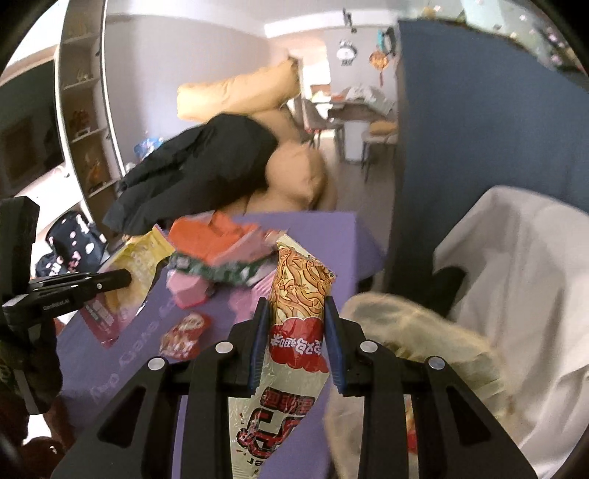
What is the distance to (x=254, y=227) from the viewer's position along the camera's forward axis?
0.289m

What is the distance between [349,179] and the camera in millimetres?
2219

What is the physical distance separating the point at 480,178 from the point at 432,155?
0.324 feet

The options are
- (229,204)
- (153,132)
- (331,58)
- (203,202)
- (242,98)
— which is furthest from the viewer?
(331,58)

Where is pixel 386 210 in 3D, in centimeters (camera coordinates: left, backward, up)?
(-70.4, -162.9, 28.9)

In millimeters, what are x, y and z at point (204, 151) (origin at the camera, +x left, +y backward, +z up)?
(320, -717, 342)

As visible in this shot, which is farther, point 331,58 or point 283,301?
point 331,58

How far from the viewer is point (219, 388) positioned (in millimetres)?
61

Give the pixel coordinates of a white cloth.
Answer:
[515, 276]

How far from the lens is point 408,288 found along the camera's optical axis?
467mm

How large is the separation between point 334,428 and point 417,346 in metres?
0.133

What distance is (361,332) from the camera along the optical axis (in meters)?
0.094

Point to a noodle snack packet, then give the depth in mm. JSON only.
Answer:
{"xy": [298, 295], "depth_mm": 113}

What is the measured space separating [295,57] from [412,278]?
18.149 feet

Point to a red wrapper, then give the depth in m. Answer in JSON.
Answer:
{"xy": [182, 334], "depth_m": 0.235}

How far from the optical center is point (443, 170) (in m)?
0.306

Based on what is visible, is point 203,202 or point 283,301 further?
point 203,202

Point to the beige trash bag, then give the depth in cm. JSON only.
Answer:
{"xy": [416, 332], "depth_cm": 22.9}

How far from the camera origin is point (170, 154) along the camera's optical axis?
2.337ft

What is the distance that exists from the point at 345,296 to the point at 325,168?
1.419 ft

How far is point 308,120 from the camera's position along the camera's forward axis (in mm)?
2843
